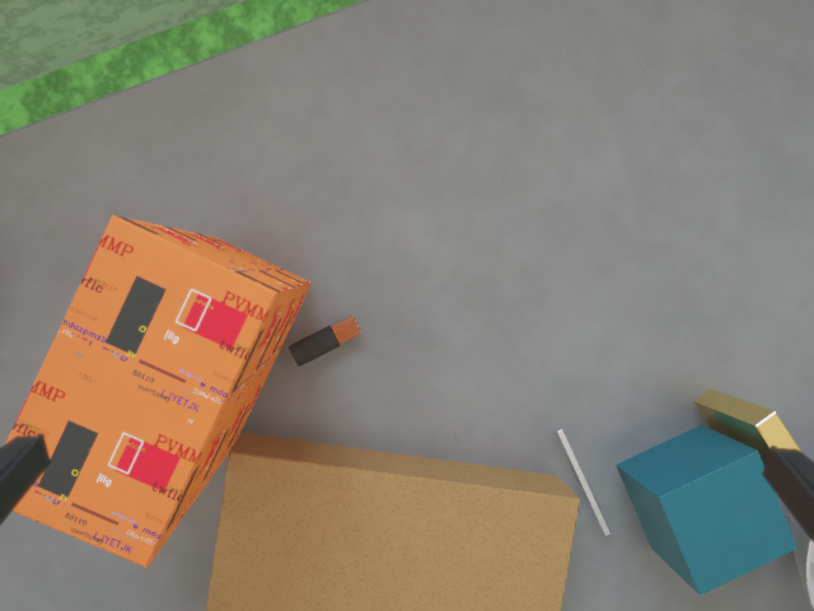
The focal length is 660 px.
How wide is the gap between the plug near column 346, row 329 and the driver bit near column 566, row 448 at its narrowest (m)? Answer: 0.14 m
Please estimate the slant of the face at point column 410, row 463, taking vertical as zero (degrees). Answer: 0 degrees
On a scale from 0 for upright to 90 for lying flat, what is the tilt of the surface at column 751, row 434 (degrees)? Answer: 0 degrees
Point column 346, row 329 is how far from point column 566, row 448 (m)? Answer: 0.16 m
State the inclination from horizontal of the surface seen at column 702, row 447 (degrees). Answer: 90 degrees
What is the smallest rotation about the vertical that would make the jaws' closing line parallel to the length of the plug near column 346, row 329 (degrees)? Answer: 27 degrees
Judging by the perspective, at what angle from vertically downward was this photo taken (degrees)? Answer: 5 degrees
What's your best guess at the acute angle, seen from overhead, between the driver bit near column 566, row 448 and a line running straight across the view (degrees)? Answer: 65 degrees
